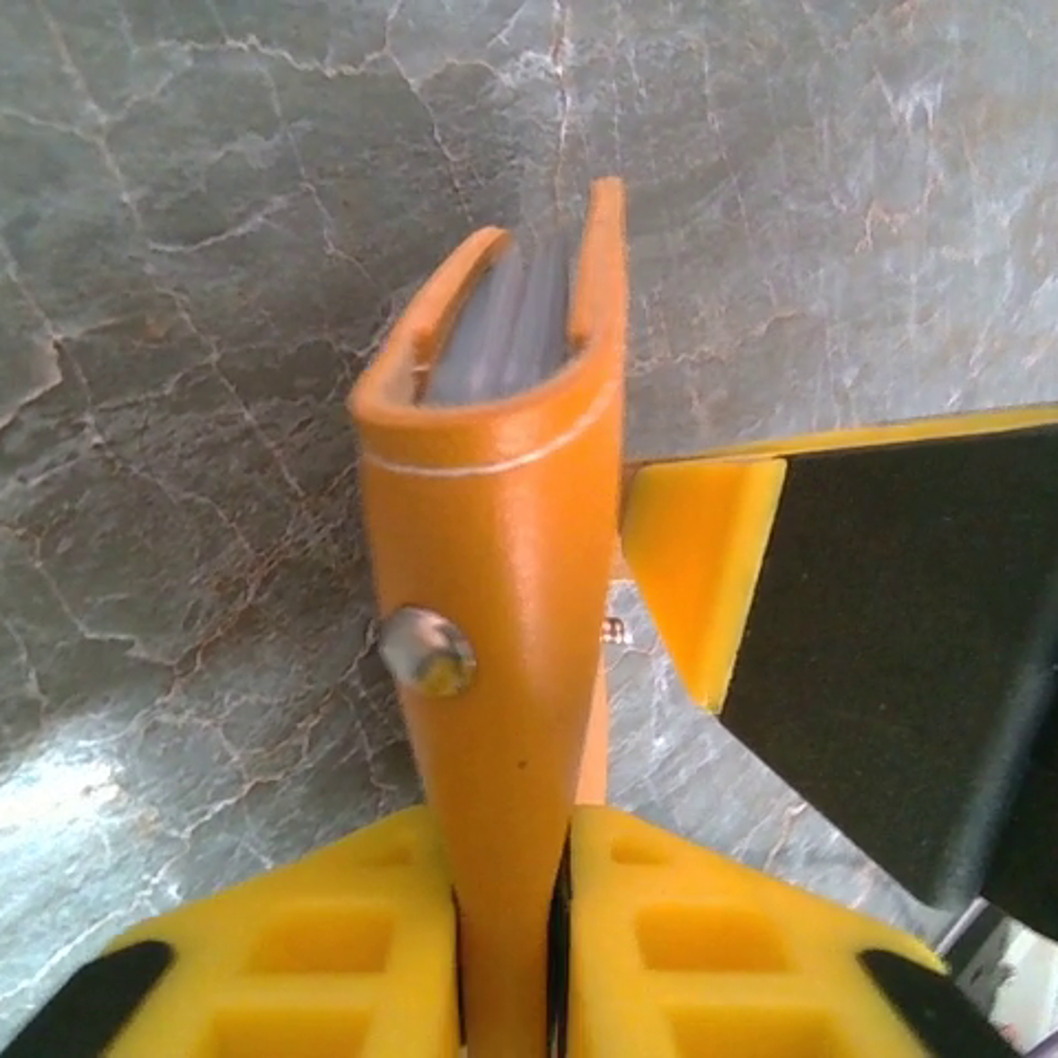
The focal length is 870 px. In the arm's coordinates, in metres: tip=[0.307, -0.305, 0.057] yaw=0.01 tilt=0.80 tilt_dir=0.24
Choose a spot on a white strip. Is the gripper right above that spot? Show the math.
White strip: pixel (583, 424)
Spot straight below the gripper: (294, 715)
Error right in the picture ~ -0.013 m (measured parallel to the ground, though from here the point appears right of the landing spot)
Error up in the picture ~ 0.050 m
Picture right, in the arm's axes = (cos(yaw), sin(yaw)) = (cos(0.01), sin(0.01)) = (1.000, 0.010)
Picture up, in the arm's axes = (-sin(yaw), cos(yaw)) = (-0.010, 1.000)
Move = error right * picture right + error up * picture up = -0.013 * (1.000, 0.010) + 0.050 * (-0.010, 1.000) = (-0.013, 0.050) m
Target = tip + move = (0.307, -0.305) + (-0.013, 0.050) = (0.294, -0.255) m
Length of the move = sqrt((-0.013)**2 + 0.050**2) = 0.052 m
Lined up (within 0.02 m)? 0.052 >= 0.02, so no
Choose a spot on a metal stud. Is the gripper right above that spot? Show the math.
Metal stud: pixel (426, 649)
Spot straight below the gripper: (294, 715)
Error right in the picture ~ -0.023 m (measured parallel to the ground, though from here the point appears right of the landing spot)
Error up in the picture ~ 0.036 m
Picture right, in the arm's axes = (cos(yaw), sin(yaw)) = (cos(0.01), sin(0.01)) = (1.000, 0.010)
Picture up, in the arm's axes = (-sin(yaw), cos(yaw)) = (-0.010, 1.000)
Move = error right * picture right + error up * picture up = -0.023 * (1.000, 0.010) + 0.036 * (-0.010, 1.000) = (-0.023, 0.036) m
Target = tip + move = (0.307, -0.305) + (-0.023, 0.036) = (0.284, -0.269) m
Length of the move = sqrt((-0.023)**2 + 0.036**2) = 0.043 m
Lined up (within 0.02 m)? 0.043 >= 0.02, so no
